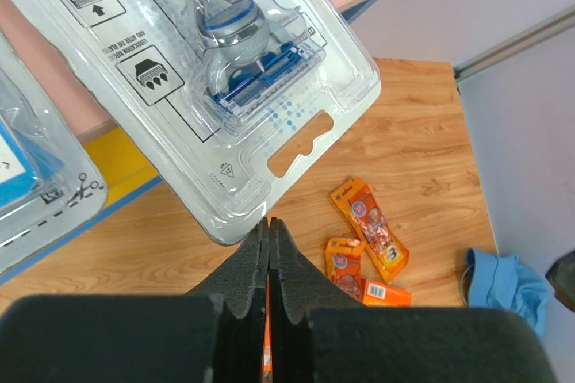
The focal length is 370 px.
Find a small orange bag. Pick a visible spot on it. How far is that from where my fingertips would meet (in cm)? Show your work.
Where the fingertips would meet: at (269, 227), depth ≈ 14.9 cm
Small orange bag: at (354, 199), depth ≈ 63.0 cm
Ahead = object depth - fingertip depth = 63.0 - 14.9 = 48.1 cm
Right of the fingertips ≈ 14.0 cm
Down from the fingertips ≈ 1.5 cm
Total distance = sqrt(ahead^2 + right^2 + down^2) = sqrt(48.1^2 + 14.0^2 + 1.5^2) = 50.1 cm
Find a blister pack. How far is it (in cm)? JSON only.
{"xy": [213, 53], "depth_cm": 12.2}
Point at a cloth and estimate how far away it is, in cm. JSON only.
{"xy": [508, 287], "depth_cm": 72.4}
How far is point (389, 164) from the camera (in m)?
0.707
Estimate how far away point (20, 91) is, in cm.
9.4
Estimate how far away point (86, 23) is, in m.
0.104
